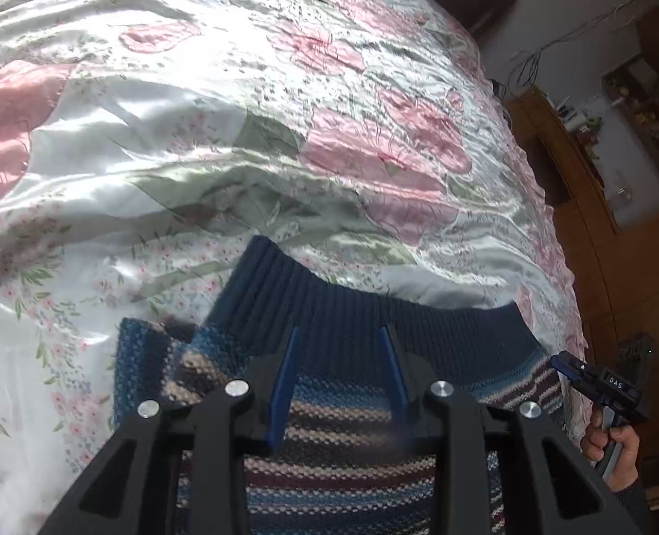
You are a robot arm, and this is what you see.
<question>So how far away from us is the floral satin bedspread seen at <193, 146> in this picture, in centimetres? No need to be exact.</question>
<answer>roughly 20 cm</answer>
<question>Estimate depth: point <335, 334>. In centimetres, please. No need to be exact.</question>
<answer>roughly 21 cm</answer>
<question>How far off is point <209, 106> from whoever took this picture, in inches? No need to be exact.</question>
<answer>roughly 8 in</answer>
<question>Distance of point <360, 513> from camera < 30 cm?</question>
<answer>yes</answer>
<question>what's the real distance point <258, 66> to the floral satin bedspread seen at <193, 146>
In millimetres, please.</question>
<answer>roughly 142 mm</answer>
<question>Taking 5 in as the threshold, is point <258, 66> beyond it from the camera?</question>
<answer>yes</answer>
